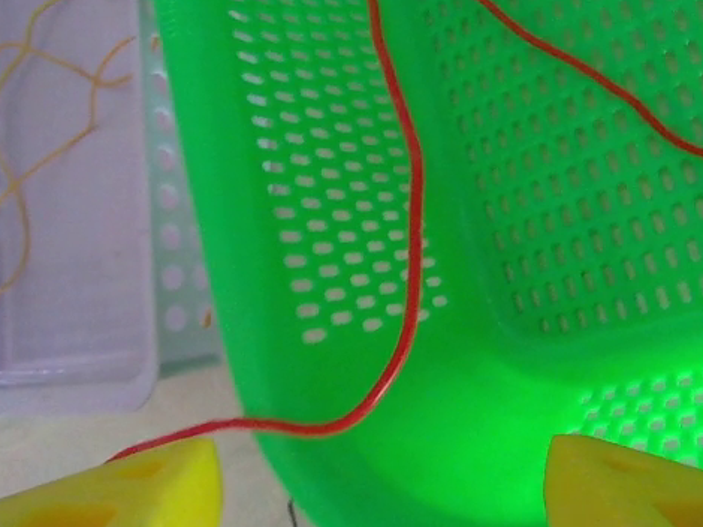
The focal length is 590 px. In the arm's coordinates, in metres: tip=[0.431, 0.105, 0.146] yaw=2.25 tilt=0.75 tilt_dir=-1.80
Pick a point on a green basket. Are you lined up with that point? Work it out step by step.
Green basket: pixel (633, 292)
Where the gripper would land, going straight down: (549, 388)
Error right in the image: about 0.023 m
Error up in the image: about 0.030 m
Image right, in the arm's axes = (cos(yaw), sin(yaw)) = (cos(2.25), sin(2.25)) = (-0.628, 0.778)
Image up, in the arm's axes = (-sin(yaw), cos(yaw)) = (-0.778, -0.628)
Move = error right * image right + error up * image up = 0.023 * (-0.628, 0.778) + 0.030 * (-0.778, -0.628) = (-0.038, -0.001) m
Target = tip + move = (0.431, 0.105) + (-0.038, -0.001) = (0.393, 0.104) m
Distance to move = sqrt((-0.038)^2 + (-0.001)^2) = 0.038 m
Lined up (within 0.02 m)? 0.038 >= 0.02, so no
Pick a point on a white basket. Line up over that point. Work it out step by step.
White basket: pixel (65, 342)
Where the gripper would land, going straight down: (549, 388)
Error right in the image: about -0.296 m
Error up in the image: about 0.008 m
Image right, in the arm's axes = (cos(yaw), sin(yaw)) = (cos(2.25), sin(2.25)) = (-0.628, 0.778)
Image up, in the arm's axes = (-sin(yaw), cos(yaw)) = (-0.778, -0.628)
Move = error right * image right + error up * image up = -0.296 * (-0.628, 0.778) + 0.008 * (-0.778, -0.628) = (0.180, -0.235) m
Target = tip + move = (0.431, 0.105) + (0.180, -0.235) = (0.611, -0.130) m
Distance to move = sqrt(0.180^2 + (-0.235)^2) = 0.296 m
Lined up to begin with (within 0.02 m)? 0.296 >= 0.02, so no
